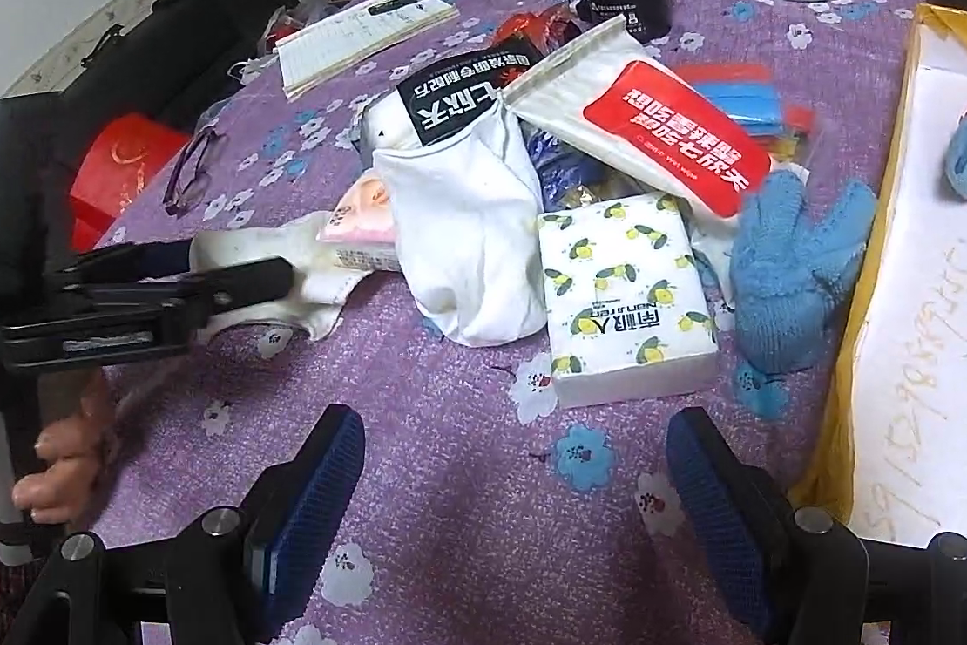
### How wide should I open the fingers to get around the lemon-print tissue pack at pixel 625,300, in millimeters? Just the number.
51

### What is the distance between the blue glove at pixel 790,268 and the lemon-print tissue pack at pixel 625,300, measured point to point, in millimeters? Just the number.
54

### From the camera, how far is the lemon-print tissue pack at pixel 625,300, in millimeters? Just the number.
170

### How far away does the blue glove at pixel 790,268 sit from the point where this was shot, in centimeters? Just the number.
13.9

